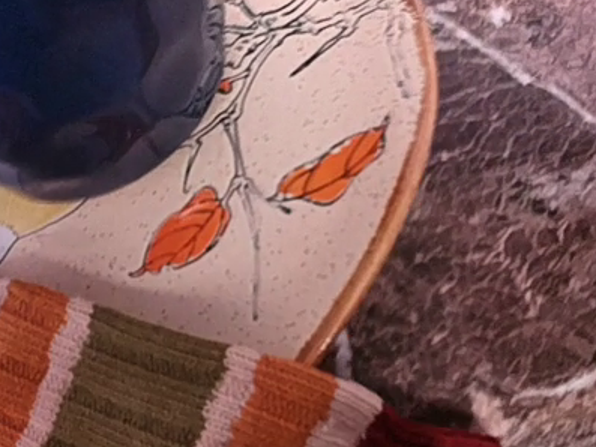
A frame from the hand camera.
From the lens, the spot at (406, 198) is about 11 centimetres away.
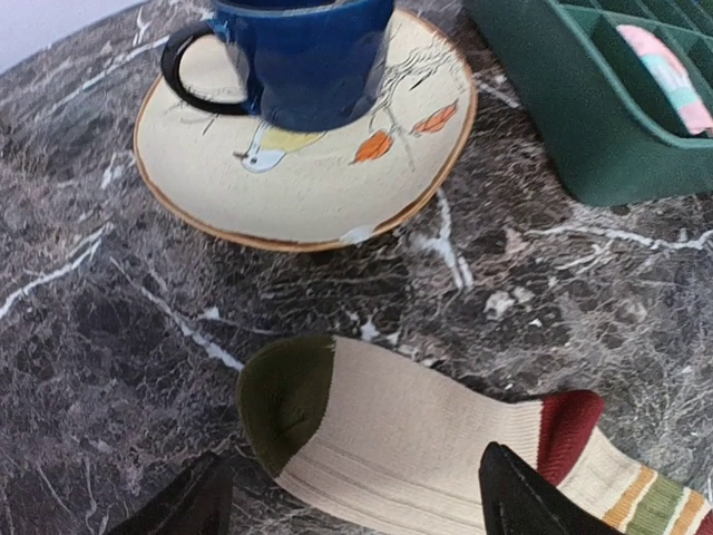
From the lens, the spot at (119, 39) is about 27 centimetres away.
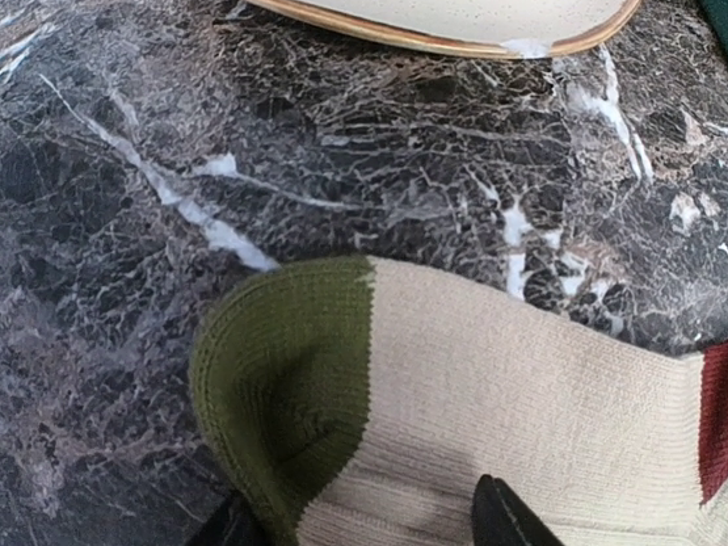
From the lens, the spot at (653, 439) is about 10 centimetres away.
